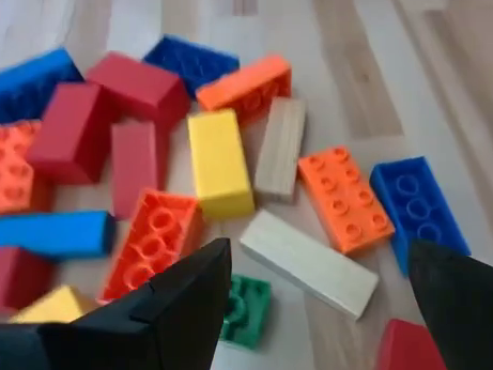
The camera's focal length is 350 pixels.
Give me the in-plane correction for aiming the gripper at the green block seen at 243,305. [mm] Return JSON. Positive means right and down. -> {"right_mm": -31, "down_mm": 52}
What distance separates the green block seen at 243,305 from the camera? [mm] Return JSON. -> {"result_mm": 167}
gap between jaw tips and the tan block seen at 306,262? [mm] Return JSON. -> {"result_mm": 77}
